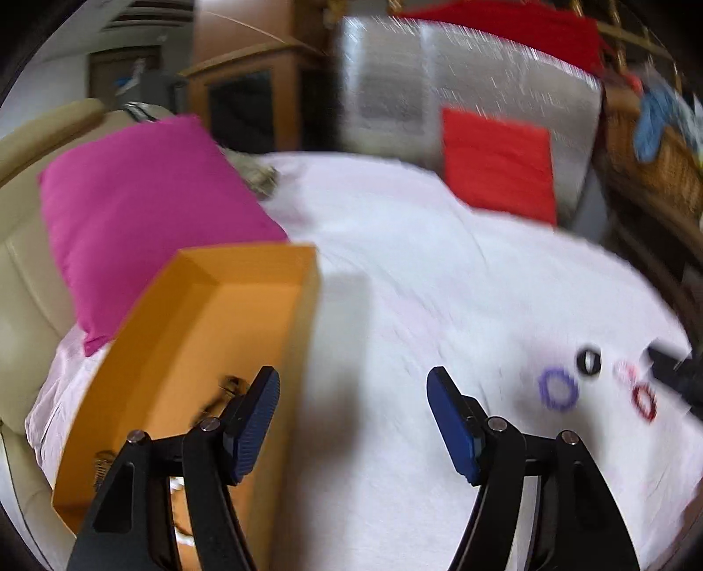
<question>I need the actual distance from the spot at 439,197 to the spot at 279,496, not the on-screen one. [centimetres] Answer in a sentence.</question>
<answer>The real-world distance between the spot at 439,197 and the spot at 279,496 is approximately 55.6 cm.</answer>
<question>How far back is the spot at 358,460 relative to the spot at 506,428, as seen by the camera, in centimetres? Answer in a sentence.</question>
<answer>From the viewpoint, the spot at 358,460 is farther than the spot at 506,428 by approximately 11.7 cm.</answer>
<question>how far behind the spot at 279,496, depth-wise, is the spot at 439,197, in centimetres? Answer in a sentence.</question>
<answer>Along the optical axis, the spot at 439,197 is offset behind the spot at 279,496 by 34.9 cm.</answer>
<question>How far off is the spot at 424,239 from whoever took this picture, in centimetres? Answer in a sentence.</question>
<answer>Seen from the camera, the spot at 424,239 lies at a depth of 45.5 cm.</answer>
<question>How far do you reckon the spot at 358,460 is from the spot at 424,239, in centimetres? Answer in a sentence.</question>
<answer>In the real scene, the spot at 358,460 and the spot at 424,239 are separated by 37.8 cm, point to point.</answer>
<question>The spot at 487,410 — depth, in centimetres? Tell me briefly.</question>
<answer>The spot at 487,410 sits 21.5 cm from the camera.</answer>
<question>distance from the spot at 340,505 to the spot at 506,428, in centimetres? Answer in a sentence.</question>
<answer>The real-world distance between the spot at 340,505 and the spot at 506,428 is approximately 15.3 cm.</answer>
